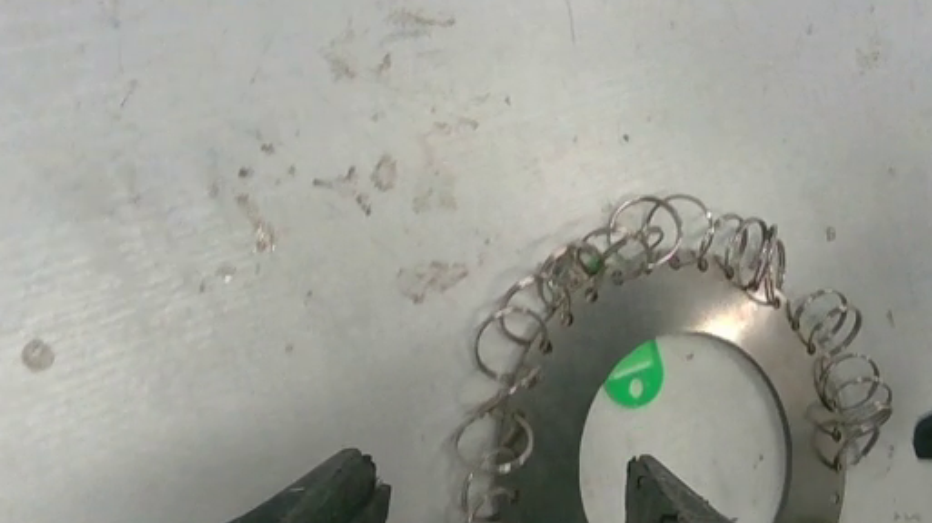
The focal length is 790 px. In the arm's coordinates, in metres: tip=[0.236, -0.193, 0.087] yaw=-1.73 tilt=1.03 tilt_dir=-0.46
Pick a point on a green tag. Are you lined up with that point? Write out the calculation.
Green tag: at (634, 382)
Where the gripper would land if it went straight down: (387, 458)
Error right in the image ≈ 0.081 m
Error up in the image ≈ 0.025 m
Image right, in the arm's axes = (cos(yaw), sin(yaw)) = (cos(-1.73), sin(-1.73)) = (-0.159, -0.987)
Image up, in the arm's axes = (-sin(yaw), cos(yaw)) = (0.987, -0.159)
Move = error right * image right + error up * image up = 0.081 * (-0.159, -0.987) + 0.025 * (0.987, -0.159) = (0.012, -0.084) m
Goal = tip + move = (0.236, -0.193) + (0.012, -0.084) = (0.248, -0.277) m
Distance to move = sqrt(0.012^2 + (-0.084)^2) = 0.085 m
Lined up (within 0.02 m)? 0.085 >= 0.02, so no
